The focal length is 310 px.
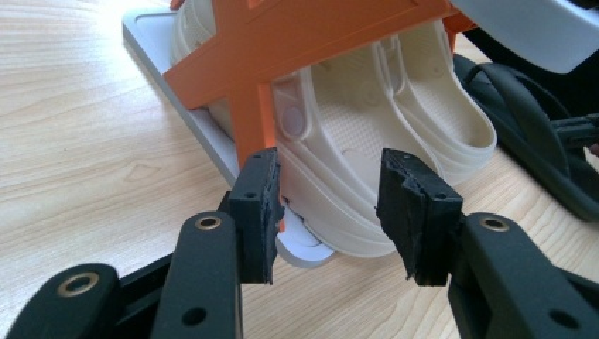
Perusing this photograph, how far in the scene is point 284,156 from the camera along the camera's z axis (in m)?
0.19

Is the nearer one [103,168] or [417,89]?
[103,168]

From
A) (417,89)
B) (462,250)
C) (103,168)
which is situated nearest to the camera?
(462,250)

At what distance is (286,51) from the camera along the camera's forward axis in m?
0.13

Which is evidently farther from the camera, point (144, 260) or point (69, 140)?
point (69, 140)

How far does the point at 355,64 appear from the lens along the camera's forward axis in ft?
0.74

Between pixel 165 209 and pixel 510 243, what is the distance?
17.5cm

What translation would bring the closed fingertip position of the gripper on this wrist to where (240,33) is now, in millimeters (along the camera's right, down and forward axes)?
(-37, -66, 32)

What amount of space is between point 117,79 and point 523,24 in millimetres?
245

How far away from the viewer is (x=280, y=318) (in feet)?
0.57

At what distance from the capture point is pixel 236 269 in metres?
0.06

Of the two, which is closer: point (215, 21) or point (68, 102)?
point (215, 21)

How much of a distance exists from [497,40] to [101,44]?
271mm

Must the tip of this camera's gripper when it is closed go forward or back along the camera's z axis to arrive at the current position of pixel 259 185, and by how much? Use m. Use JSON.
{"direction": "back", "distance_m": 0.028}

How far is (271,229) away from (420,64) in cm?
25.0

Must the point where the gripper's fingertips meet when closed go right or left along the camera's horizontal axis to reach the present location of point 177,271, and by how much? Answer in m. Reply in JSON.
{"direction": "left", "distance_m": 0.033}

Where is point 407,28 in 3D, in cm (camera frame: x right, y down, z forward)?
(3.2, -4.2, 9.1)

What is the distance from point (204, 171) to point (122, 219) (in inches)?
2.27

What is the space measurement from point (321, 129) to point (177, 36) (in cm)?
14.3

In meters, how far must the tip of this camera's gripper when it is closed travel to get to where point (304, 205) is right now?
0.08

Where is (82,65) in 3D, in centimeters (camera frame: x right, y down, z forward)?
(-15.8, -7.6, 22.1)

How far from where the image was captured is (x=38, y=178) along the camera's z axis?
16.9cm

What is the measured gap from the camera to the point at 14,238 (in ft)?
0.49

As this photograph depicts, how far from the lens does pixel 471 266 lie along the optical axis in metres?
0.07

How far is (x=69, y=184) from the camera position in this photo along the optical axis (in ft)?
0.57

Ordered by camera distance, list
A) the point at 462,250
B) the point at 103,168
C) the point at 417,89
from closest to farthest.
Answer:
the point at 462,250, the point at 103,168, the point at 417,89

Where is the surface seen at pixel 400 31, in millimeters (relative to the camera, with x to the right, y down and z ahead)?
(30, -42, 92)
